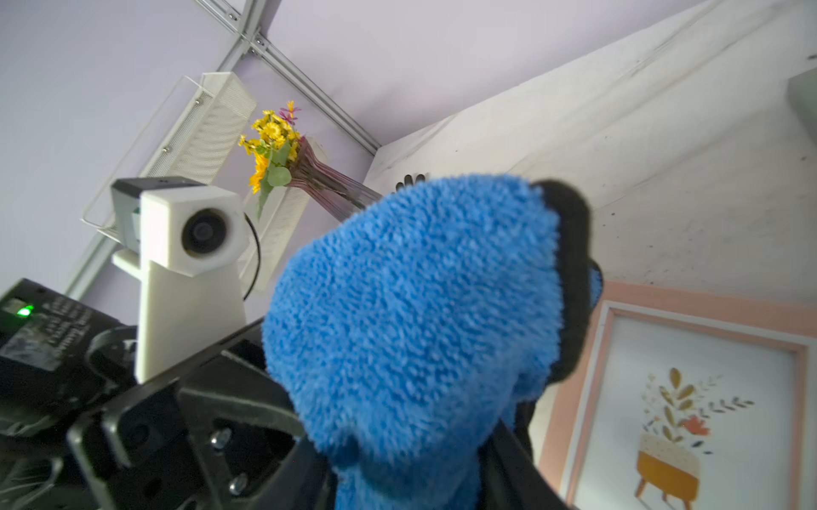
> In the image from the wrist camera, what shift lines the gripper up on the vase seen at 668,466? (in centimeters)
18.1 centimetres right / 12.3 centimetres down
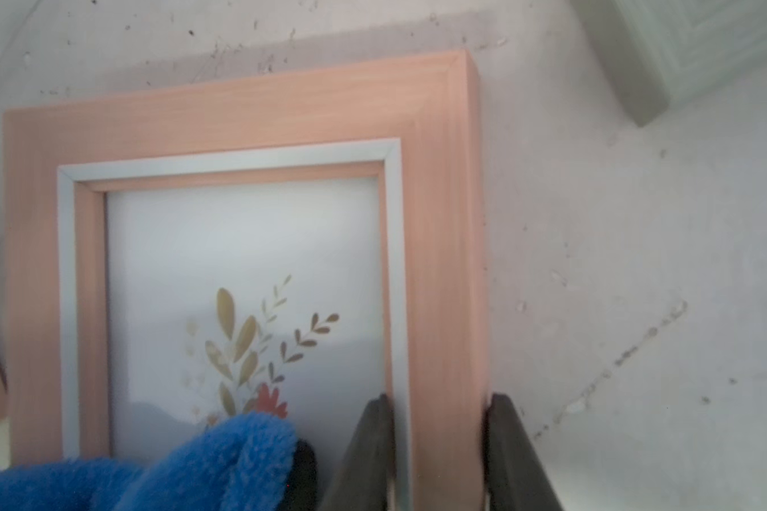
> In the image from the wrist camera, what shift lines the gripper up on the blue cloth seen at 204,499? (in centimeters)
5.9 centimetres left / 1.8 centimetres down
